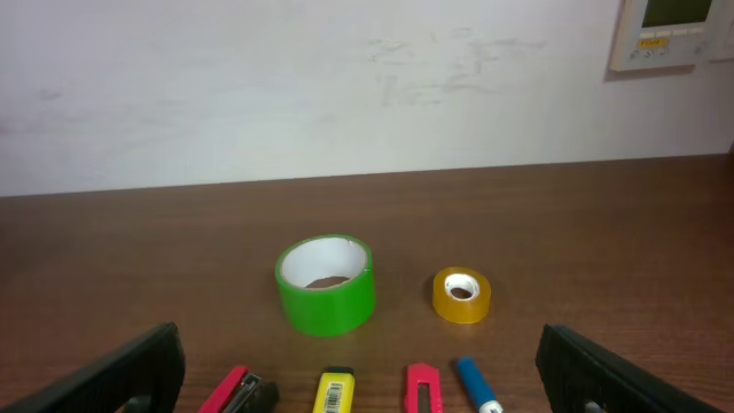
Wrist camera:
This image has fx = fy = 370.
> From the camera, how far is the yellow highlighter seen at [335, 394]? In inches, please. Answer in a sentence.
Measured from the camera, the yellow highlighter seen at [335, 394] is 10.3 in away.
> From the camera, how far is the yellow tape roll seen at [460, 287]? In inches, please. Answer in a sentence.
Measured from the camera, the yellow tape roll seen at [460, 287] is 14.1 in away.
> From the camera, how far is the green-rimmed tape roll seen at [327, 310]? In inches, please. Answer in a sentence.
Measured from the camera, the green-rimmed tape roll seen at [327, 310] is 12.3 in away.
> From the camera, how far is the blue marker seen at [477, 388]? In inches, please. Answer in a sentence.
Measured from the camera, the blue marker seen at [477, 388] is 10.2 in away.
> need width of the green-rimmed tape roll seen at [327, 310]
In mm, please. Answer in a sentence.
The real width of the green-rimmed tape roll seen at [327, 310] is roughly 80 mm.
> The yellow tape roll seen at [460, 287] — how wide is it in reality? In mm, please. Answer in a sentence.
To grasp the yellow tape roll seen at [460, 287], the gripper must open about 49 mm.
